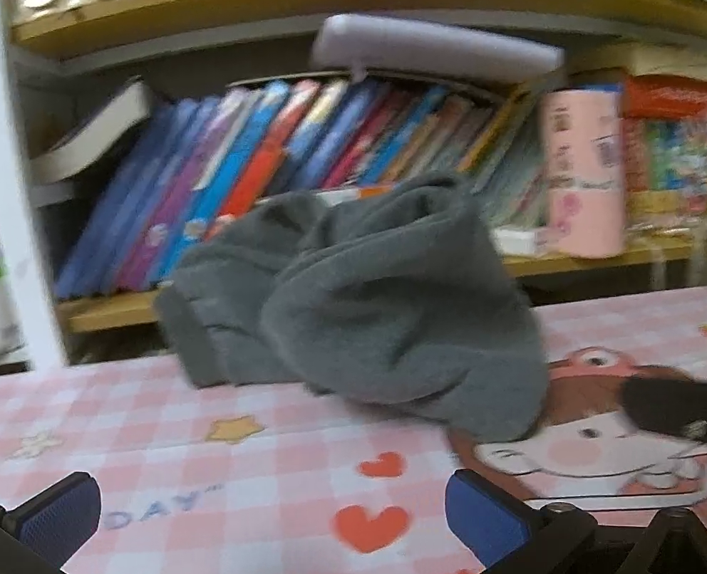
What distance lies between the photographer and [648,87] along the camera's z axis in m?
0.581

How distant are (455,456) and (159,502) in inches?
5.81

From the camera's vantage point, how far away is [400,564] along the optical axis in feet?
0.596

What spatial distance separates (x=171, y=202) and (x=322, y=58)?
8.01 inches

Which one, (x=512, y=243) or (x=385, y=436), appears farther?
(x=512, y=243)

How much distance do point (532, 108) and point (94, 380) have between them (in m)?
0.510

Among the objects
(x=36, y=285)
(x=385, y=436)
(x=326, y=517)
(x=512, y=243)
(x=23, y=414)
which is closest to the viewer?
(x=326, y=517)

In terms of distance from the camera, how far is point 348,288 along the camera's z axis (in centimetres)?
25.8

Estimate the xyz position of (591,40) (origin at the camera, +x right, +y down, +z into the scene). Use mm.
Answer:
(323, -331, 606)

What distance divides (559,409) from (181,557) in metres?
0.217

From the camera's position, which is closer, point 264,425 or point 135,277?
point 264,425

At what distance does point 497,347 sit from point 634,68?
1.625 ft

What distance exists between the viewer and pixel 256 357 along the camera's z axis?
1.171 ft

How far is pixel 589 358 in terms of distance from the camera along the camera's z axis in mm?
354

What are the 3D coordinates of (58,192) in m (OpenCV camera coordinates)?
(-0.275, -0.097, 0.446)

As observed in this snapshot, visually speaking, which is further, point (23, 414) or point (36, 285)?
point (36, 285)

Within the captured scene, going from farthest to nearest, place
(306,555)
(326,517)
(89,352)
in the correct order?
(89,352)
(326,517)
(306,555)

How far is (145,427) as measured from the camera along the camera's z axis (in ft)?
1.006

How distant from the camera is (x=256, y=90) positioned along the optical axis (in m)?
0.493

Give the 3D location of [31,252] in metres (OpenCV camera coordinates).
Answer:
(-0.272, -0.036, 0.395)

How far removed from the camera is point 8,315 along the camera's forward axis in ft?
1.526

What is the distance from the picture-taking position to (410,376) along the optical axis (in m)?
0.266

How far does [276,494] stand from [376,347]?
0.284 ft
